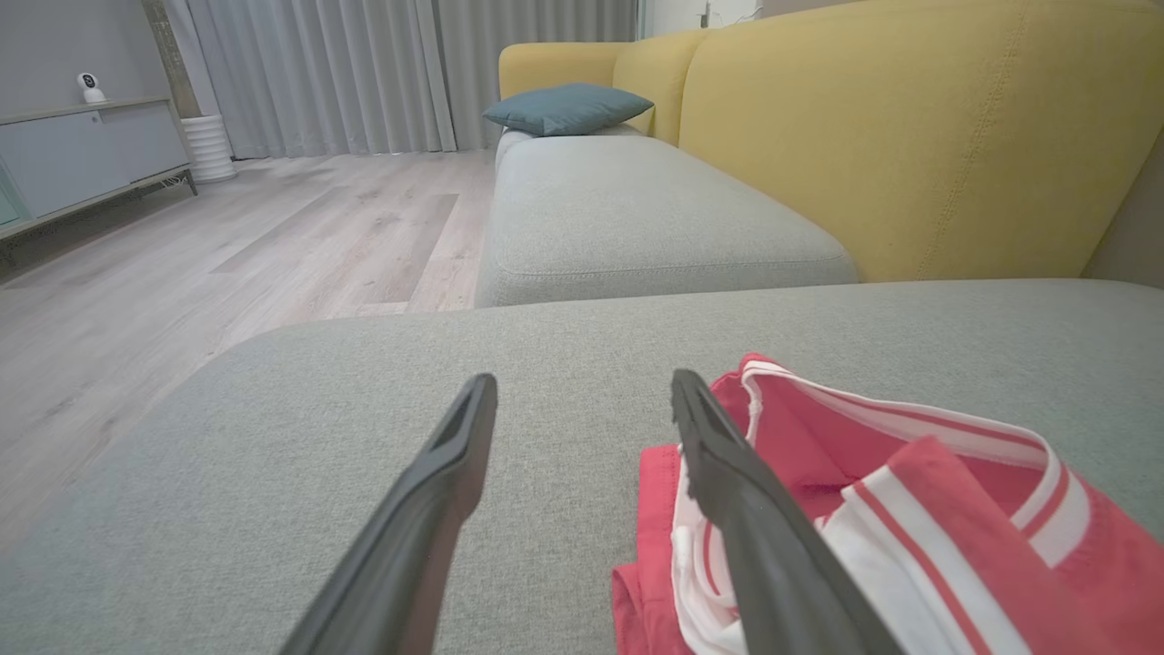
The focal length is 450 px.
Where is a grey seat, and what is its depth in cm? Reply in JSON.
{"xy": [175, 560], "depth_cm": 20.7}
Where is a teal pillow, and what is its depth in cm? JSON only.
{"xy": [567, 110], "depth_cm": 153.3}
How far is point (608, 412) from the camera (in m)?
0.280
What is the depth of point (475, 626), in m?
0.179
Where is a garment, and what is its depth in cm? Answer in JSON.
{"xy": [1000, 562], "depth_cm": 11.7}
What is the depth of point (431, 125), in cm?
332.3
